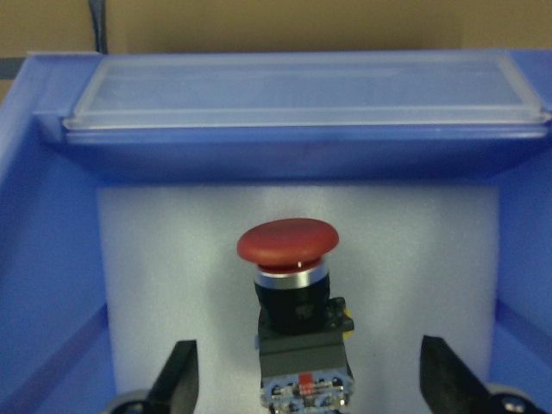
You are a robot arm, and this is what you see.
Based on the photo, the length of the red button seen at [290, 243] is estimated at 3.8 centimeters.
